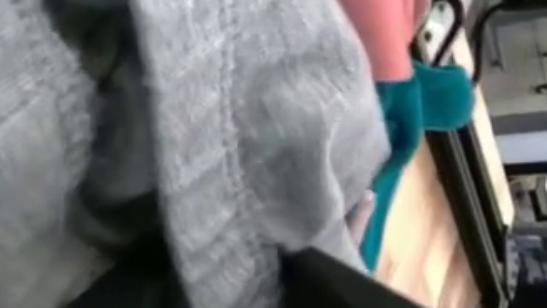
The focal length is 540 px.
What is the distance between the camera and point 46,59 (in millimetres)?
78

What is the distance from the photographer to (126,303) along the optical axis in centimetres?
7.3

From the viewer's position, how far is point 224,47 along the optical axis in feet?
0.291

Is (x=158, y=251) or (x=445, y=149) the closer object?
(x=158, y=251)

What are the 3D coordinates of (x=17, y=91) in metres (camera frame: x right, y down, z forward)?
(-0.037, -0.009, 0.074)

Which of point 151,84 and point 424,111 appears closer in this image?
point 151,84

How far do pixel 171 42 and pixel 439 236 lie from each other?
1.553 feet

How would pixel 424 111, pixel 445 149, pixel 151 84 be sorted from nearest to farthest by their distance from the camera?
1. pixel 151 84
2. pixel 424 111
3. pixel 445 149

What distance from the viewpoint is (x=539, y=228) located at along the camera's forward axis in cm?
299.0

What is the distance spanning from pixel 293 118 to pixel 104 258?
1.62 inches

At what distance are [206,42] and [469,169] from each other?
50.9cm

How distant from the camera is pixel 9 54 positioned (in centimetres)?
7.4

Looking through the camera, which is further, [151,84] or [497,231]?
[497,231]

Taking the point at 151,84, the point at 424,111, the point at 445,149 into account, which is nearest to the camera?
the point at 151,84

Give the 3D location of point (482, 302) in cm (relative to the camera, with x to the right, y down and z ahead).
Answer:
(21.3, 15.5, 60.6)

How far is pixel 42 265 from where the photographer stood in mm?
84

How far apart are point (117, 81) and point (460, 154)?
1.603 feet

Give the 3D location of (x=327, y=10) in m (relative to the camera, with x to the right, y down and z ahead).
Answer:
(0.009, -0.025, 0.100)

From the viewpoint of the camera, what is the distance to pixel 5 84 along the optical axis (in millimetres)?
73

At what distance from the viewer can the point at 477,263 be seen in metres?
0.582

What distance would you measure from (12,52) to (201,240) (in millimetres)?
41

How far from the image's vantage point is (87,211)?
0.089 metres

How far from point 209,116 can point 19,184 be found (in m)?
0.032
